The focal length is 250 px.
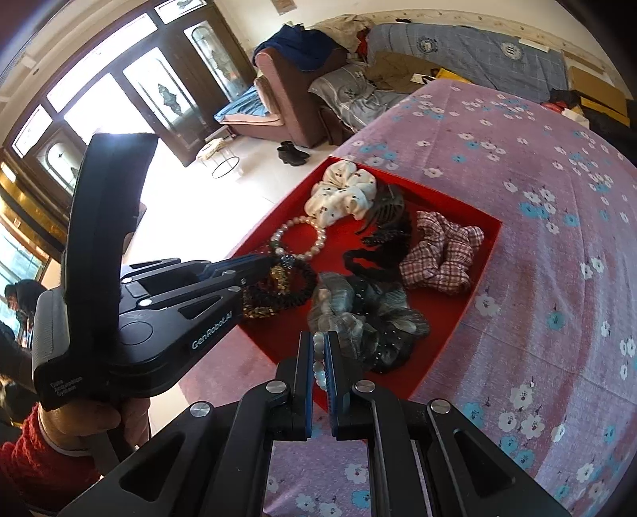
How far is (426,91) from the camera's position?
0.41 metres

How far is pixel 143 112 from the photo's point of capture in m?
1.99

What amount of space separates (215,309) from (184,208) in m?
2.46

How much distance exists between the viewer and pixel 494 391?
15.0cm

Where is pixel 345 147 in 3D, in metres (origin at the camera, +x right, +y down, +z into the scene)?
(0.052, -0.213, 0.370)

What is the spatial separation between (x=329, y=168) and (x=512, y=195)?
0.817 feet

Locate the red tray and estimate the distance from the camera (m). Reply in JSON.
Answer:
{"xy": [446, 307], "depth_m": 0.199}

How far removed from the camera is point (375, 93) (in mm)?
1193

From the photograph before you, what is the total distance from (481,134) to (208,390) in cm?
55.7

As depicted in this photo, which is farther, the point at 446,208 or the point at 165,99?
the point at 165,99

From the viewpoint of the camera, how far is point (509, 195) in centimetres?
23.0

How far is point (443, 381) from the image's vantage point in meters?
0.17

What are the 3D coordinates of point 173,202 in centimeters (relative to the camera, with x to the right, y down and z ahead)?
(-158.8, -81.1, 233.8)

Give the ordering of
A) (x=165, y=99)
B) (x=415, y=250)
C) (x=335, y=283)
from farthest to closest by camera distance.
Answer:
1. (x=165, y=99)
2. (x=415, y=250)
3. (x=335, y=283)

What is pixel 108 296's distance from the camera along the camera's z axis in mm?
67

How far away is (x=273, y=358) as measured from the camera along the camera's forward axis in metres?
0.22
